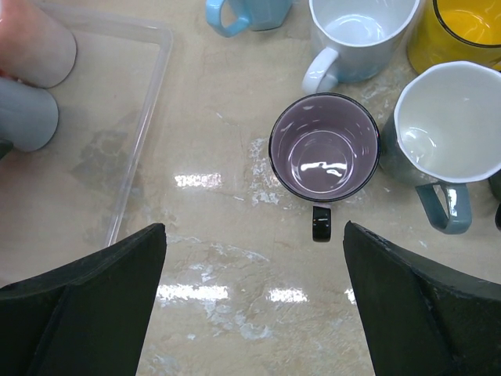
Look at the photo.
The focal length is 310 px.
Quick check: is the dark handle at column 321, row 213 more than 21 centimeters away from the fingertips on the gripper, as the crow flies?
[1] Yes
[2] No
[2]

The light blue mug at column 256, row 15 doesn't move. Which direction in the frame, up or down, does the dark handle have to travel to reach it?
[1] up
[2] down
[1]

